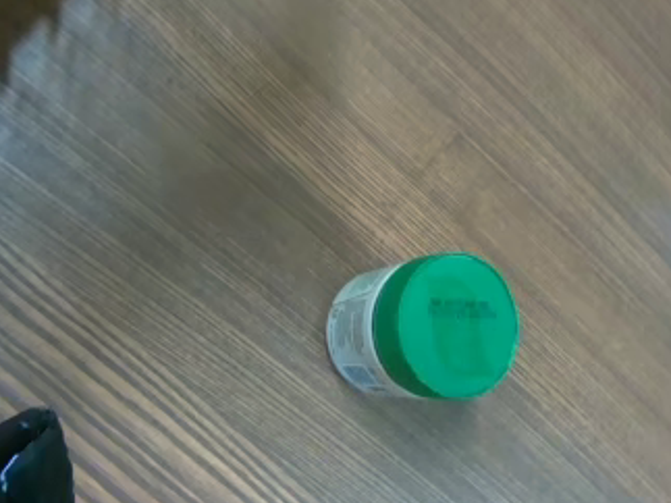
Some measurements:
Prompt: aim check on the green-capped jar, tolerance 4.6 cm
(yes/no)
Response: No.

Prompt: Ignoring left-right and up-down, how far ahead of the fingers along the gripper's axis is the green-capped jar?
Response: 17.4 cm.

